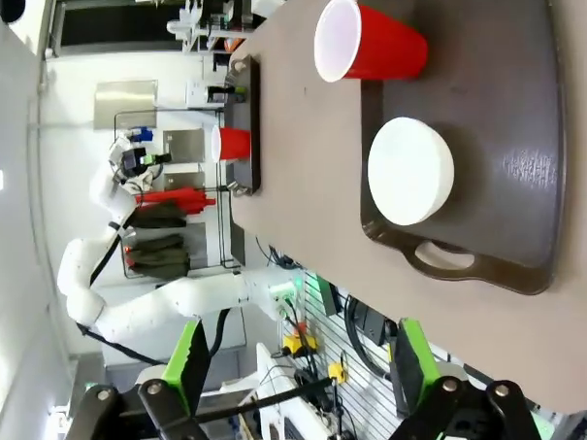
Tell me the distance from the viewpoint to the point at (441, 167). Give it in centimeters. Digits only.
31.0
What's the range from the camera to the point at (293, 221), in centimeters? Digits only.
76.3
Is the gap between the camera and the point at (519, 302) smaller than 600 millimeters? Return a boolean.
True
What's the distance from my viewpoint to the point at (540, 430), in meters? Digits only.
0.351
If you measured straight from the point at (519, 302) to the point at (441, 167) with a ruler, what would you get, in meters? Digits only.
0.152
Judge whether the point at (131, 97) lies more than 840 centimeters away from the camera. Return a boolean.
False
